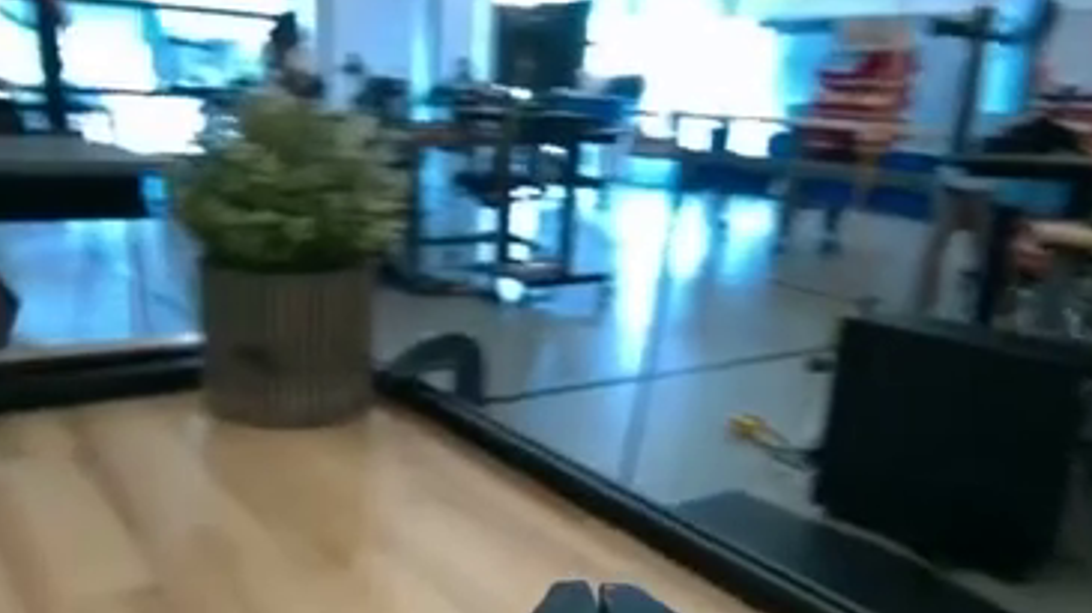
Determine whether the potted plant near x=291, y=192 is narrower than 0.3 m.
Yes
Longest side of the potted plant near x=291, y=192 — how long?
Around 0.239 m
